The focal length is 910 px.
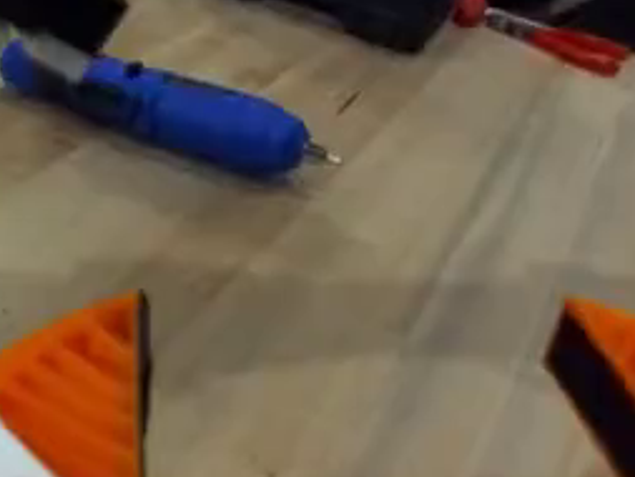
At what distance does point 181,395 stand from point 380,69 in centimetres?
44.9

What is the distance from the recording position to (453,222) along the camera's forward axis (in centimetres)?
59.6

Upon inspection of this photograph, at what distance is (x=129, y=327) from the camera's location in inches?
7.04

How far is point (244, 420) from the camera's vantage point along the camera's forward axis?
0.400m

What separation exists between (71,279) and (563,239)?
1.045 ft

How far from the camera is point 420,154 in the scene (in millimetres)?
668

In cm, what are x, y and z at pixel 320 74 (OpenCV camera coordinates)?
(0.0, -12.9, 74.5)

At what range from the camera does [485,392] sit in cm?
46.1

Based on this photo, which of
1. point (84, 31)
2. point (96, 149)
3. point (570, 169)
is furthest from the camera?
point (570, 169)

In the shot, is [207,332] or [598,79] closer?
[207,332]

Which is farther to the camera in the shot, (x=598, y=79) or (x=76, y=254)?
(x=598, y=79)

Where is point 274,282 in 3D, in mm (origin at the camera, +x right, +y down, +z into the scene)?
(-23, 23, 492)

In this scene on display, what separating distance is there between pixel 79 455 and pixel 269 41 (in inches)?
26.17

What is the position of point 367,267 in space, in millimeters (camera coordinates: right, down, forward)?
(27, 17, 530)

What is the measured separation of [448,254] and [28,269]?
24.8 centimetres

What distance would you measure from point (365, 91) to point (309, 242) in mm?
235

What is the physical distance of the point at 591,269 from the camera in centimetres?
59.0

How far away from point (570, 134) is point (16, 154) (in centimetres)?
43.4

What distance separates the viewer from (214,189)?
55.7 centimetres

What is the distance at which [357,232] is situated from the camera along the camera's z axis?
55.8 cm

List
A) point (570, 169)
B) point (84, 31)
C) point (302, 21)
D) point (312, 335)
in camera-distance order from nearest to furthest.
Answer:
1. point (84, 31)
2. point (312, 335)
3. point (570, 169)
4. point (302, 21)

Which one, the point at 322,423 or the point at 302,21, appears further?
the point at 302,21

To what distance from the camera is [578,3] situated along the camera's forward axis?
1.286 m
